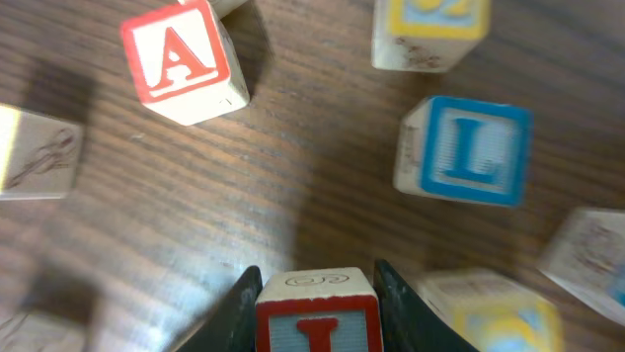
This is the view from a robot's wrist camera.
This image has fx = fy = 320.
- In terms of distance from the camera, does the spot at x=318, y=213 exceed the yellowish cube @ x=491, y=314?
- Yep
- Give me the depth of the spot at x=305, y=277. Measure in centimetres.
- I'd say 9.6 centimetres.
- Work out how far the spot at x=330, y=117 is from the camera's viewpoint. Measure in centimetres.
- About 12.9 centimetres from the camera.
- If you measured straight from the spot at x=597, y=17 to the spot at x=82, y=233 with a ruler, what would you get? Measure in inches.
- Roughly 8.9 inches.
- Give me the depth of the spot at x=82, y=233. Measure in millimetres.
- 129 millimetres.
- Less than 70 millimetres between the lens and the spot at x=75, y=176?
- Nope
